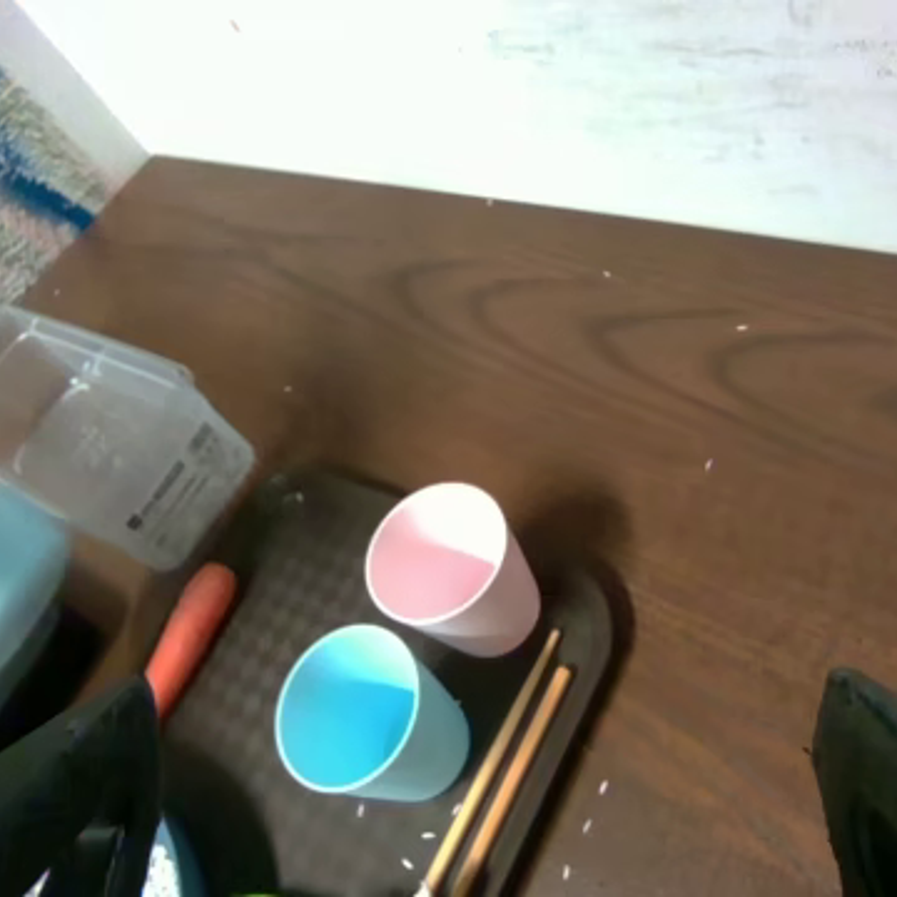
Q1. If the camera-carrying gripper advances 10 centimetres, do the fingertips travel past the point even with the pink cup located at 449,581? Reply YES or NO.
A1. NO

Q2. Is the light-blue cup located at 372,731 situated within 85 centimetres of the tips of the gripper's fingers, straight-line? Reply YES or NO.
A2. YES

Q3. Going by the picture alone, is the pink cup located at 449,581 up or down from the light-blue cup located at 372,731? One word.
A3. up

Q4. Does the hand show up to the right of the pink cup located at 449,581 in the frame? Reply YES or NO.
A4. YES

